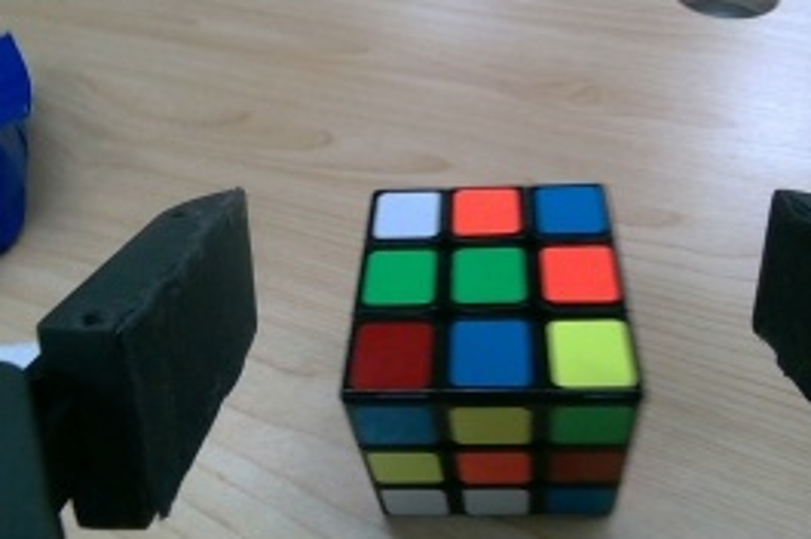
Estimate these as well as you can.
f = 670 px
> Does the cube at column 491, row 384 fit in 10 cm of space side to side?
yes
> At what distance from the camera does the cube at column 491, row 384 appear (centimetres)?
12.0 cm
